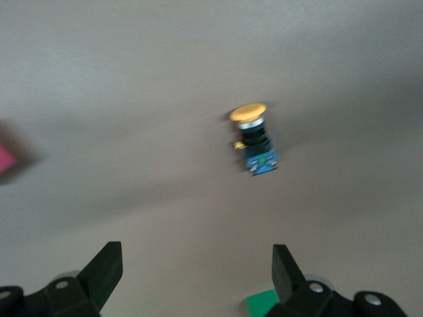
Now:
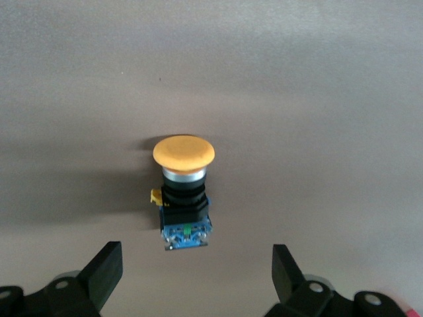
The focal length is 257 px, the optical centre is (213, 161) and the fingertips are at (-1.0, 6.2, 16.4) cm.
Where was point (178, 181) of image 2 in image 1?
[247, 128]
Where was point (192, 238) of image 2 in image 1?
[267, 165]
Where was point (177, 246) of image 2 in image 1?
[259, 172]
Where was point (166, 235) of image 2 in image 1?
[250, 166]
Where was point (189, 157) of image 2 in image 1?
[250, 111]
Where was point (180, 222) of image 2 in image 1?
[255, 155]
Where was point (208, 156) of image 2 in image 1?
[261, 108]
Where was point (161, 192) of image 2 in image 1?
[240, 140]
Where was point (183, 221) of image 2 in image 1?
[257, 154]
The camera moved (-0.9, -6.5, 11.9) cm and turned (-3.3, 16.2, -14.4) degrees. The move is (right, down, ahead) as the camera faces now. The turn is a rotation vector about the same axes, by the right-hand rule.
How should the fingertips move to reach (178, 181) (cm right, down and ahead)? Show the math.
Match in image 1: (247, 128)
Lens distortion: small
Corrected for the turn = (247, 128) rotated by (3.3, -16.2, 14.4) degrees = (184, 113)
Parallax in y = 113 - 181 = -68 px
Pixels from centre = 113 - 161 = -48 px
Depth = (focal length · move down - pixels from centre · move ahead) / parallax = (257 · (-6.5) - (-48) · 11.9) / (-68) = (-1670.5 - (-571.2)) / (-68) = -1099.3 / (-68) = 16.2 cm
Right of the camera = (x - centre x) · depth / focal length = (178 - 213) · 16.2 / 257 = -2.2 cm
Down from the camera = (y - centre y) · depth / focal length = (181 - 161) · 16.2 / 257 = 1.3 cm
From the fingertips = (right, down, depth) - fingertips = (-2.2, 1.3, 16.2) - (-1.0, 6.2, 16.4) = (-1.2, -4.9, -0.2) cm
If I closed now, would that point be between the fingertips? no
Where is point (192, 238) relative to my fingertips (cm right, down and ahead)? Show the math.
Match in image 1: (267, 165)
Lens distortion: small
Corrected for the turn = (267, 165) rotated by (3.3, -16.2, 14.4) degrees = (193, 154)
Parallax in y = 154 - 238 = -84 px
Pixels from centre = 154 - 161 = -7 px
Depth = (focal length · move down - pixels from centre · move ahead) / parallax = (257 · (-6.5) - (-7) · 11.9) / (-84) = (-1670.5 - (-83.3)) / (-84) = -1587.2 / (-84) = 18.9 cm
Right of the camera = (x - centre x) · depth / focal length = (192 - 213) · 18.9 / 257 = -1.5 cm
Down from the camera = (y - centre y) · depth / focal length = (238 - 161) · 18.9 / 257 = 5.7 cm
From the fingertips = (right, down, depth) - fingertips = (-1.5, 5.7, 18.9) - (-1.0, 6.2, 16.4) = (-0.5, -0.5, 2.5) cm
If I closed now, would that point be between the fingertips? no
